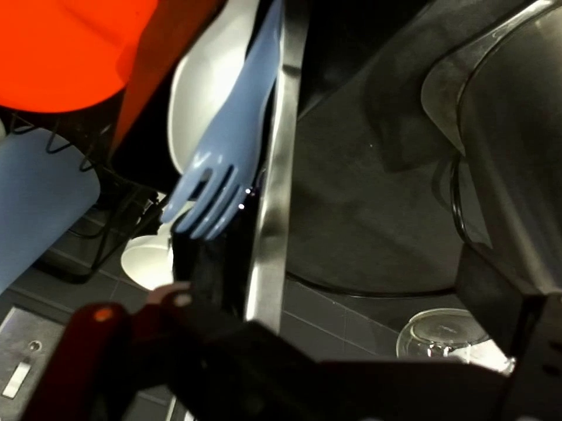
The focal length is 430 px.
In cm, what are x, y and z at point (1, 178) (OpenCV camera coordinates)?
(-21.0, -2.4, 31.4)

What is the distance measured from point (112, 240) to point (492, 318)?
35.8 centimetres

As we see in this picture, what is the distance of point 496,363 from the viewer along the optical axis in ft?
1.97

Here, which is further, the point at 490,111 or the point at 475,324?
the point at 475,324

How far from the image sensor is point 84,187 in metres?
0.36

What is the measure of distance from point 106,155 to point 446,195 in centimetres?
30.5

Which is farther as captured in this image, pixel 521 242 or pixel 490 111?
pixel 490 111

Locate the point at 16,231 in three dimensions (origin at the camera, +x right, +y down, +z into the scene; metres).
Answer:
(-0.193, 0.015, 0.305)

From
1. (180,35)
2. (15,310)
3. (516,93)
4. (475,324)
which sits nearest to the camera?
(180,35)

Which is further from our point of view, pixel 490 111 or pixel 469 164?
pixel 469 164

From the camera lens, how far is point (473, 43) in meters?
0.28

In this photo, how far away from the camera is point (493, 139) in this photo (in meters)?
0.25

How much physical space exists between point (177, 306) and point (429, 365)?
6.1 centimetres

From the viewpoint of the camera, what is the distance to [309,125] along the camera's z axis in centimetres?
36.6

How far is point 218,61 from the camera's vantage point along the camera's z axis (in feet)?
0.50

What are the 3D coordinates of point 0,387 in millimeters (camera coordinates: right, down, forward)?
(-223, 142, 333)

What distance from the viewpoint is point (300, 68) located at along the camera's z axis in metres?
0.17

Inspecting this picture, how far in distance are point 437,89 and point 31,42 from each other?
0.27 meters

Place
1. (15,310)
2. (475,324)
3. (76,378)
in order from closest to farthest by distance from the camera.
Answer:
(76,378) → (15,310) → (475,324)

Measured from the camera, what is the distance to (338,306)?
57.5cm

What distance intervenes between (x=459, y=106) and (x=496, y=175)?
3.26 inches

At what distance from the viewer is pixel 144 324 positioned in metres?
0.11

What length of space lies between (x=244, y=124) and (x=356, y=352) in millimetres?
471
